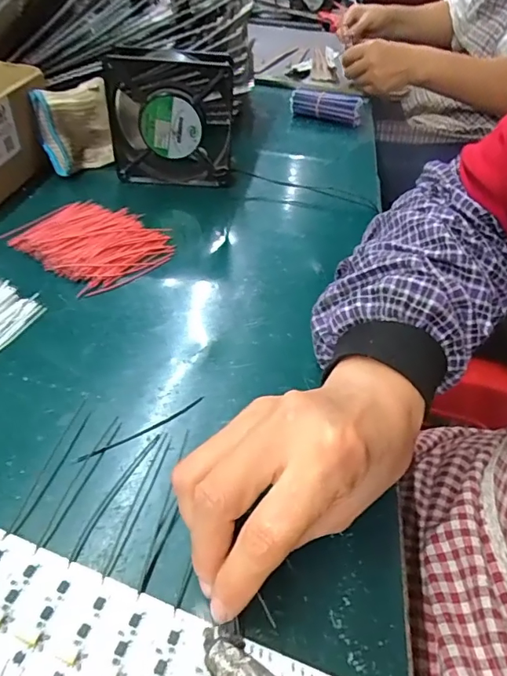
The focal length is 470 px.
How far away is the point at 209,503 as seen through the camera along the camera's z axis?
187 mm

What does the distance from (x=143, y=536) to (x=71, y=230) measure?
10.98 inches

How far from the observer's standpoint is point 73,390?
0.295 meters

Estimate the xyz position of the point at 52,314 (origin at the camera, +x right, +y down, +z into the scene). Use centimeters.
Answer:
(-14.7, -1.7, 34.6)

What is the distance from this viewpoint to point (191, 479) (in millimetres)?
199

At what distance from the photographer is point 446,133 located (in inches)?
36.66

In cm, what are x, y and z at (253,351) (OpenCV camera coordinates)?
(0.0, 1.0, 33.3)

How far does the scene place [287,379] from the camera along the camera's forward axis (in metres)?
0.316

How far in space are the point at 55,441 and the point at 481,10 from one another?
110.0cm

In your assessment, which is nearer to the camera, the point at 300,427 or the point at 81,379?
the point at 300,427

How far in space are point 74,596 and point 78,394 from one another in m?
0.120

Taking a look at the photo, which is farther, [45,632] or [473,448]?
[473,448]

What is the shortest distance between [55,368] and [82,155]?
12.00 inches

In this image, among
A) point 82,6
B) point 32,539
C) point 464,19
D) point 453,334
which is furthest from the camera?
point 464,19

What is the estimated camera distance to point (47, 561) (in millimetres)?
217

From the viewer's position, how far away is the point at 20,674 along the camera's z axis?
0.186 m

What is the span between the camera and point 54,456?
0.261 metres

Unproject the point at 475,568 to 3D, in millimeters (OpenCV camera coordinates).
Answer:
(128, 133, 275)

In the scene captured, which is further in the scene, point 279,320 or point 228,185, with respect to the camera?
point 228,185

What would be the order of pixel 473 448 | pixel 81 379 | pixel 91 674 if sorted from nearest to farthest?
1. pixel 91 674
2. pixel 81 379
3. pixel 473 448

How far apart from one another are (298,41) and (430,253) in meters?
1.083

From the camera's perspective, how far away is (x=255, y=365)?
0.324 m

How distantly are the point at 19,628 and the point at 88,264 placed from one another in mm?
258
